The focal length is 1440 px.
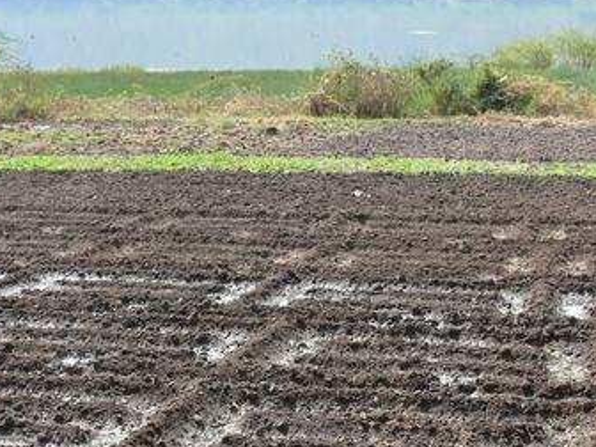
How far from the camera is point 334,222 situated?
530 inches

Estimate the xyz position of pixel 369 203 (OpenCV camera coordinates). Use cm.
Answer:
(73, -21, 1474)

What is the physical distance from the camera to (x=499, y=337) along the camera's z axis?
896 cm

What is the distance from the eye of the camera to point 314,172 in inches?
689

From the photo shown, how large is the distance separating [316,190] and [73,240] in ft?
13.0

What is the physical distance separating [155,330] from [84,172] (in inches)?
329

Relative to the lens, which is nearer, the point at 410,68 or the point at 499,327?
the point at 499,327

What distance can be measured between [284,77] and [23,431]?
3228cm

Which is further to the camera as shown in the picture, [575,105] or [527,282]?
[575,105]

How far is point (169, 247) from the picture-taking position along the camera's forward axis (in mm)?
12125

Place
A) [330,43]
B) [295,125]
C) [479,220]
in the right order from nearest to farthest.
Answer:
[479,220] → [295,125] → [330,43]

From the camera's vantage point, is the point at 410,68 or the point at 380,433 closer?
the point at 380,433

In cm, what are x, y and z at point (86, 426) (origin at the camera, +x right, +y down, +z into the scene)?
(-104, 100, 707)

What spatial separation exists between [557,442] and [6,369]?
3156 millimetres

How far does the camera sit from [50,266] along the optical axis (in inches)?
442

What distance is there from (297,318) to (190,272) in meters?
1.83

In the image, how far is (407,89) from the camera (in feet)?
92.1

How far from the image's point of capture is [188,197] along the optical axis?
15.1 m

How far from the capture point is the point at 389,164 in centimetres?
1862

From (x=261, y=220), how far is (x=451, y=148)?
775 cm

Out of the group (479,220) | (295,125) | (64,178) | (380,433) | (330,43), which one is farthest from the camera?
(330,43)

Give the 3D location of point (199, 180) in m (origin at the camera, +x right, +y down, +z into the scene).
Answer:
(-1.12, -0.49, 16.56)

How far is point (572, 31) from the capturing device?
4186 centimetres
